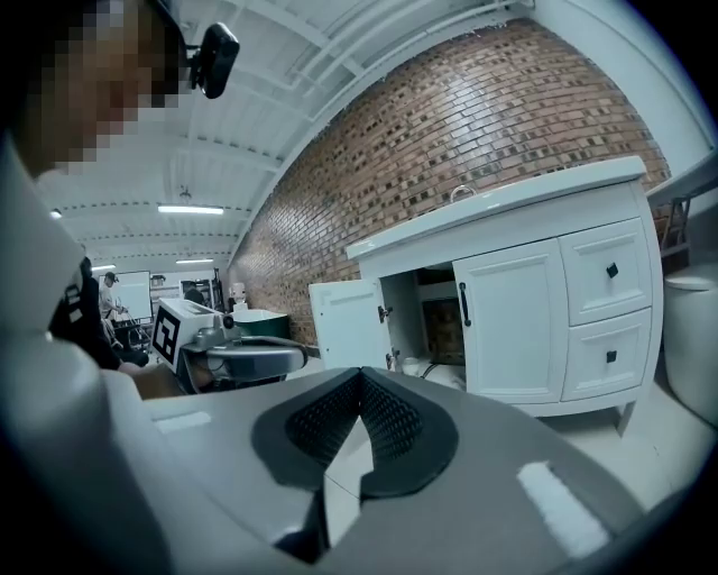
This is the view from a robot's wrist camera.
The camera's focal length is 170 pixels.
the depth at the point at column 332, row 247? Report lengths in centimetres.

I'd estimate 144.4 cm.

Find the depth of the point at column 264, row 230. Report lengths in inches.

99.9 in or so.

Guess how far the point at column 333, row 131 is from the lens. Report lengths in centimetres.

It's roughly 130.5 cm from the lens.

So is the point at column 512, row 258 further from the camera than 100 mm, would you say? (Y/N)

Y

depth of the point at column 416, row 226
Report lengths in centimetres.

Around 47.2 cm.

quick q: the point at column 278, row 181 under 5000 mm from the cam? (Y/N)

Y

